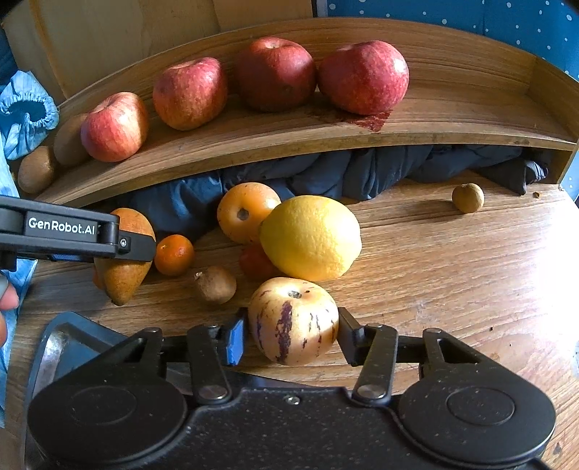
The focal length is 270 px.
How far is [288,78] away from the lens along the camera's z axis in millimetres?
162

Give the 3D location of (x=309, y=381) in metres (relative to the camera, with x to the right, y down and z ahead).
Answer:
(0.010, 0.077, 0.145)

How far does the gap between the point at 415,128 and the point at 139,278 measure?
0.226 metres

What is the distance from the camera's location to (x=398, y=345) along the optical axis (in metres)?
0.089

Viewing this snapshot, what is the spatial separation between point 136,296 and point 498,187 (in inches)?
13.77

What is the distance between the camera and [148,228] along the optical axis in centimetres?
18.2

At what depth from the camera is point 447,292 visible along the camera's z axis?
16.3cm

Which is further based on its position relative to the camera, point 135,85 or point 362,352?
point 135,85

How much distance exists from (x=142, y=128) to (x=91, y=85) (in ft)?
0.383

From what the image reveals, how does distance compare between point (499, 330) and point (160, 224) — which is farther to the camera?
point (160, 224)

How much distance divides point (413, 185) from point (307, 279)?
141 millimetres

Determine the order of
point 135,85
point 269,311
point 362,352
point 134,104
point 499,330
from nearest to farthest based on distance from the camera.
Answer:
point 362,352
point 269,311
point 499,330
point 134,104
point 135,85

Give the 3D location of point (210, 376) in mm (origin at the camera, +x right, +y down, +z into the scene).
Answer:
(-21, 33, 62)

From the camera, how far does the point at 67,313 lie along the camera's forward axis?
17.0cm

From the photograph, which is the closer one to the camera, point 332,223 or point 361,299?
point 332,223

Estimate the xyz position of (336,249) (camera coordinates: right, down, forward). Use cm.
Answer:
(2.4, 0.0, 14.8)

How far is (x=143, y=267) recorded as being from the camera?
0.171m

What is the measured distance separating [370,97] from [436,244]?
118 mm

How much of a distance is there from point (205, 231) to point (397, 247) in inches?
6.00

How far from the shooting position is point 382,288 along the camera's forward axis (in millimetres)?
173

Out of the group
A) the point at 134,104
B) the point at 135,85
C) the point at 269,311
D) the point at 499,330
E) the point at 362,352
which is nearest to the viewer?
the point at 362,352

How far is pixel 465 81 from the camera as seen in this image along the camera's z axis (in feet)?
0.682

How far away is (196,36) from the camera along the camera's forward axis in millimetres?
184
